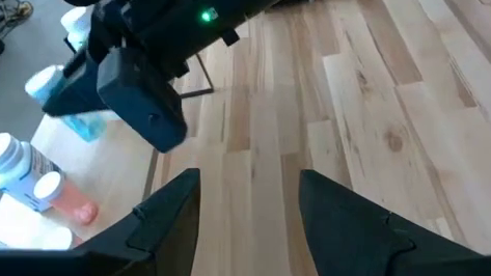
Give the horizontal direction the small pink bottle located at (55, 190) has to move in to be centred in the image.
right

Relative to the white bottle located at (9, 160), where is the small pink bottle located at (55, 190) along the camera's left/right, up/down and forward/back axes?
0.056 m to the right, then 0.024 m down, then 0.024 m back

In the robot's view, is the small pink bottle located at (55, 190) wider than 0.04 m? Yes or no?
no

